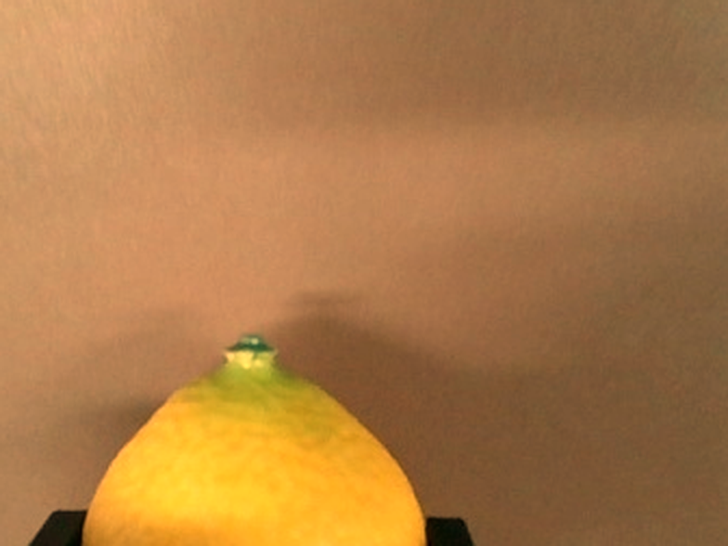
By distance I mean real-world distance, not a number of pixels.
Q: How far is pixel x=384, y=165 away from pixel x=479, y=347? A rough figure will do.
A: Roughly 42 mm.
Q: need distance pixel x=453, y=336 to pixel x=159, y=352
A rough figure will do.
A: I'd say 61 mm.
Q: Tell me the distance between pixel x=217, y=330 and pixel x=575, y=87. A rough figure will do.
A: I get 85 mm.
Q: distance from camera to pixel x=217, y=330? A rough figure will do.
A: About 172 mm from the camera.
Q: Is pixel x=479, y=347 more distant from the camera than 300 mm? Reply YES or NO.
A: NO
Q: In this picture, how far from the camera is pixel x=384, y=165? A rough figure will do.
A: It's about 164 mm away.
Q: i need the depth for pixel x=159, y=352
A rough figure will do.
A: It's about 173 mm away.
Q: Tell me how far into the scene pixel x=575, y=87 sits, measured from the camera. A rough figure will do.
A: Its depth is about 161 mm.
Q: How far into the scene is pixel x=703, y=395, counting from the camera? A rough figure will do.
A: About 178 mm from the camera.
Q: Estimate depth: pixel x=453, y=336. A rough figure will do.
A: I'd estimate 174 mm.
